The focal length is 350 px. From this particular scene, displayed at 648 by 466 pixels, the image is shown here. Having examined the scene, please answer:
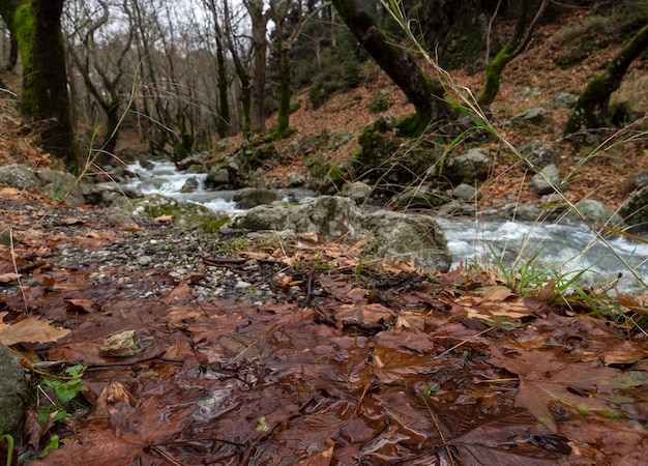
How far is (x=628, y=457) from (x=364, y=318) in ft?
2.76

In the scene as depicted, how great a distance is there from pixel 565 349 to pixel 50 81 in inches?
343

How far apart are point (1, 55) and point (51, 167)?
693 inches

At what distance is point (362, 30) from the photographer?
289 inches

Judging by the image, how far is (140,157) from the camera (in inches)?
890

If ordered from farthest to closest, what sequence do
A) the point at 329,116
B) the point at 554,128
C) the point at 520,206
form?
the point at 329,116
the point at 554,128
the point at 520,206

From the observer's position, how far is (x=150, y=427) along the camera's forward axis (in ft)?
2.58

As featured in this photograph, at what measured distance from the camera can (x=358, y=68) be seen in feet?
64.8

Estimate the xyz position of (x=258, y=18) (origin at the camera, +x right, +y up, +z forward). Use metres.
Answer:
(-2.46, 8.05, 12.95)

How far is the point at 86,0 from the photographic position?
52.9 ft

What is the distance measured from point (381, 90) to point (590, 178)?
12688 millimetres

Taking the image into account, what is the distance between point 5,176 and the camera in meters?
4.45

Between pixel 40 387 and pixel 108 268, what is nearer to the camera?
pixel 40 387

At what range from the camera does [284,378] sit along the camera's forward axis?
0.99 metres

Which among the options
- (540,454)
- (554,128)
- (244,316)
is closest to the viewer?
(540,454)

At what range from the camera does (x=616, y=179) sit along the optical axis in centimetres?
618

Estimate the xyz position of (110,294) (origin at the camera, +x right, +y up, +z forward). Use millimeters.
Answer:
(-988, -285, 1598)

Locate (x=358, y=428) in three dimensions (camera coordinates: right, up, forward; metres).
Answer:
(0.08, -0.44, 0.77)

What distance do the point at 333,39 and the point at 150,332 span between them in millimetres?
26161

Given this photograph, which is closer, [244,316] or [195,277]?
[244,316]

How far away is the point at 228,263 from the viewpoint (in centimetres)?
216

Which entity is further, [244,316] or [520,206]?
[520,206]

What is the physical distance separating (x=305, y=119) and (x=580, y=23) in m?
12.6
